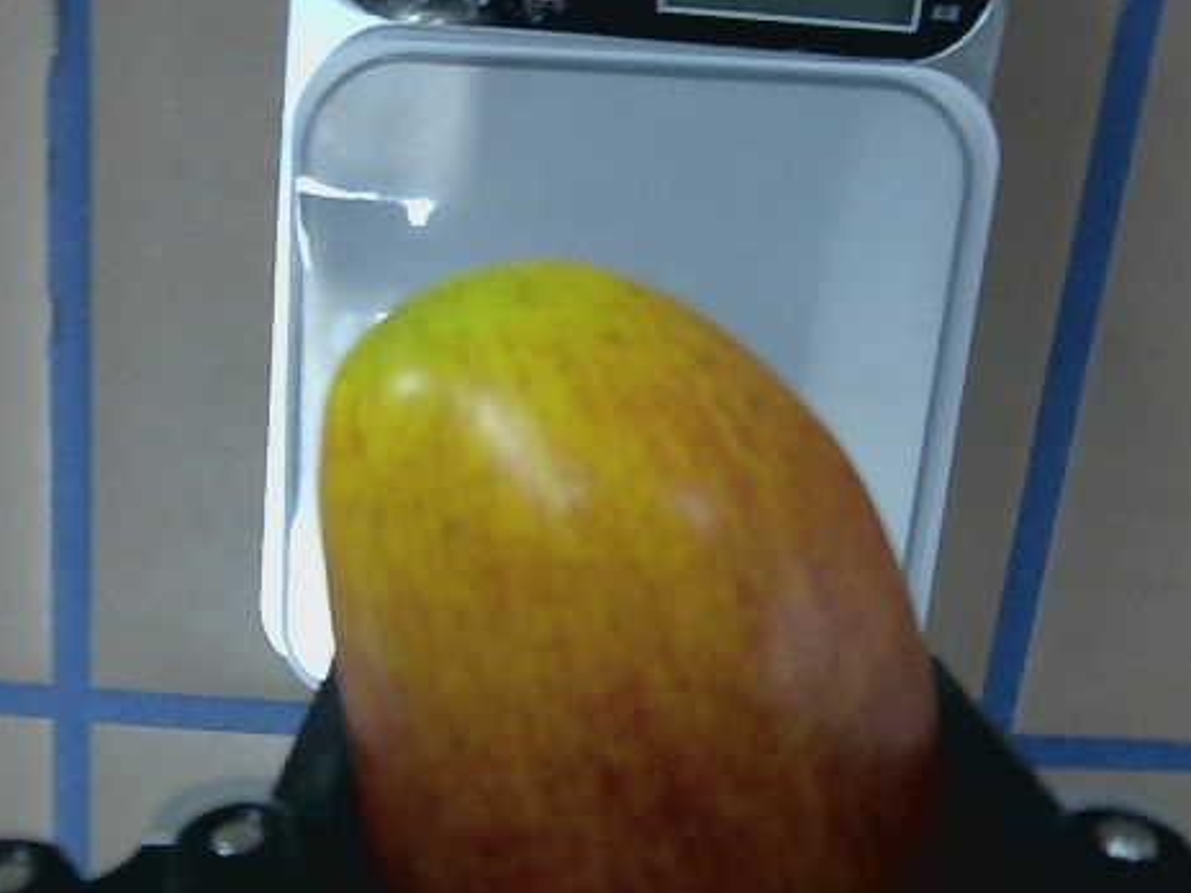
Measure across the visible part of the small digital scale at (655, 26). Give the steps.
True size ≈ 14.8 cm
Edge pixels: (282, 210), (981, 253)
Size in the image = √((981 - 282)² + (253 - 210)²) = 700 px
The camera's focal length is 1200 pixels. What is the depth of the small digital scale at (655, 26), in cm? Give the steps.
Depth = focal length × true size / size in the image = 1200 × 14.8 / 700 = 25.4 cm
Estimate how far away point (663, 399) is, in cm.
12.0
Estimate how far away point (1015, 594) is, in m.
0.32
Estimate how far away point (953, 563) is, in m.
0.32
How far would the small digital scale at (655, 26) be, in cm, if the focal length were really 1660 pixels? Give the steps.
Depth = focal length × true size / size in the image = 1660 × 14.8 / 700 = 35.1 cm
